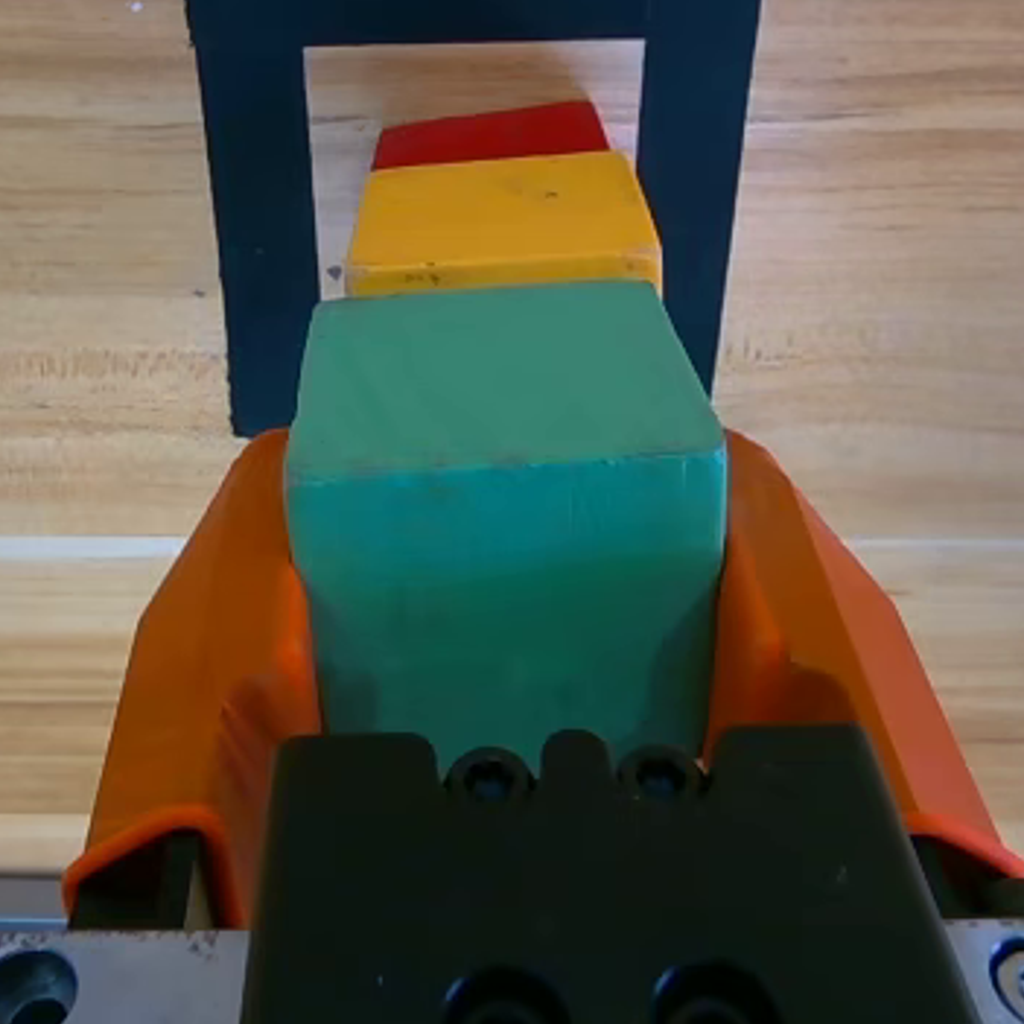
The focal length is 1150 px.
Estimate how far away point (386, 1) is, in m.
0.20
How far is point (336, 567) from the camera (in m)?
0.11
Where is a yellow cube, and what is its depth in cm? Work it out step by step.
Location: (523, 220)
Edge pixels: (356, 227), (650, 221)
Span in pixels = sqrt((650 - 356)^2 + (227 - 221)^2) = 294 px
True span ≈ 3.9 cm
Distance from the camera = focal length * true span / span in pixels = 1150 * 3.9 / 294 = 15.3 cm
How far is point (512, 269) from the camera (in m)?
0.14
